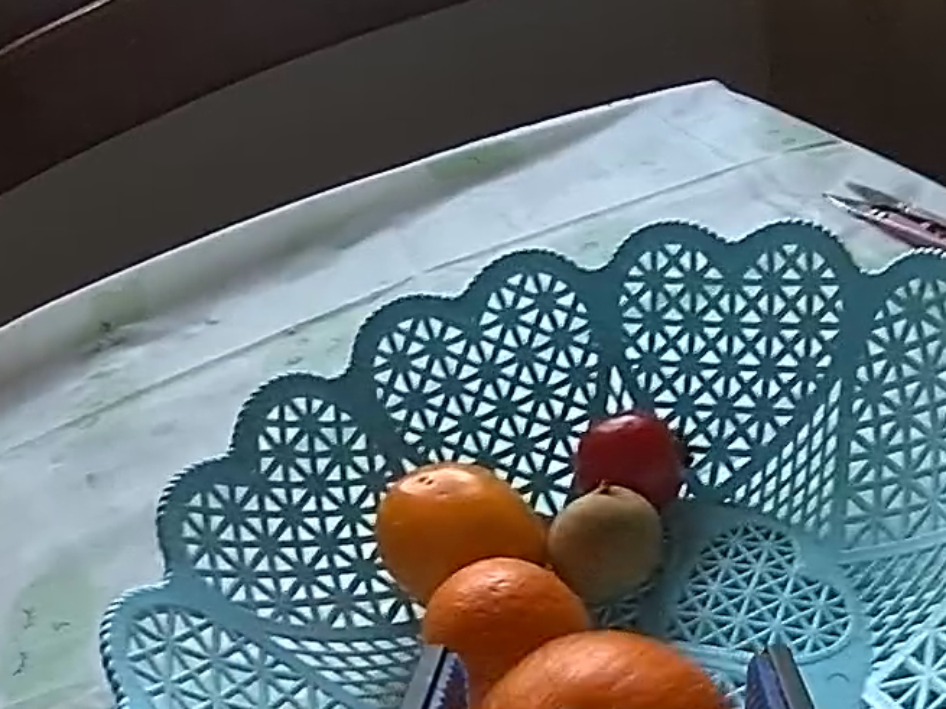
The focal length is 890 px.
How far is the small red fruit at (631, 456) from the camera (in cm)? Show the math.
Physical size ≈ 2.9 cm
Edge pixels: (576, 446), (685, 466)
Apparent size = sqrt((685 - 576)^2 + (466 - 446)^2) = 111 px
Depth = focal length * physical size / apparent size = 890 * 2.9 / 111 = 23.3 cm
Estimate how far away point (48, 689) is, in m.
0.23
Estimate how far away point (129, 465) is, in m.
0.32
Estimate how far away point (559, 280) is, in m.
0.26
